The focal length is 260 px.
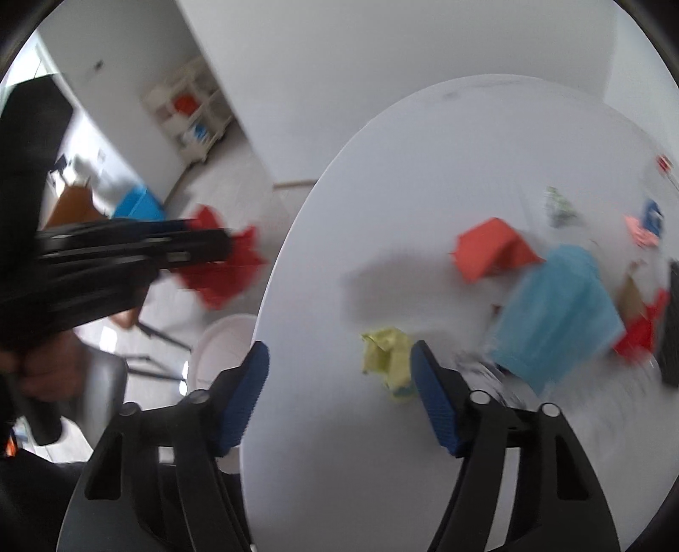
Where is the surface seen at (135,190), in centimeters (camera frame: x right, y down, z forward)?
(-161.3, -69.9, 150.7)

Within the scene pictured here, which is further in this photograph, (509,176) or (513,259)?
(509,176)

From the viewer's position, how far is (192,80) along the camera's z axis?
1.401 metres

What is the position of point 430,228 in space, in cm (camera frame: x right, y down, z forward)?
(8.0, -4.5, 21.8)

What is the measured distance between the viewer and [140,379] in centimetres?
106.2

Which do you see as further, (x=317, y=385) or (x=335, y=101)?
(x=335, y=101)

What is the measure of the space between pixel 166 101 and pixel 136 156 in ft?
1.540

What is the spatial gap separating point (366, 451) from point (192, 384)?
44.3cm

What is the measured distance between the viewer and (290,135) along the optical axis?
1084 mm

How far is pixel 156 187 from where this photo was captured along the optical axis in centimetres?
160.0

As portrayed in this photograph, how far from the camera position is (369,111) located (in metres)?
0.913

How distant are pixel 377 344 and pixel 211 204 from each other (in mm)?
1699

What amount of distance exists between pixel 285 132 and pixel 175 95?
48.93 inches

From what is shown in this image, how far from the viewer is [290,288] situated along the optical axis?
0.723 ft

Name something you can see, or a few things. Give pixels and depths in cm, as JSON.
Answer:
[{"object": "white table", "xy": [382, 212], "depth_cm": 23.6}, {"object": "orange-red folded paper", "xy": [492, 250], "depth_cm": 16.4}, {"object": "blue face mask", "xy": [560, 305], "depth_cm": 12.5}, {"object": "crumpled yellow paper", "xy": [388, 357], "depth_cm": 16.2}]

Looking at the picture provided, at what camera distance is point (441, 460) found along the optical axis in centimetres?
13.5

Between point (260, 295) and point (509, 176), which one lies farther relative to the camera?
point (260, 295)

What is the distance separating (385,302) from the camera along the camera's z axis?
0.197m
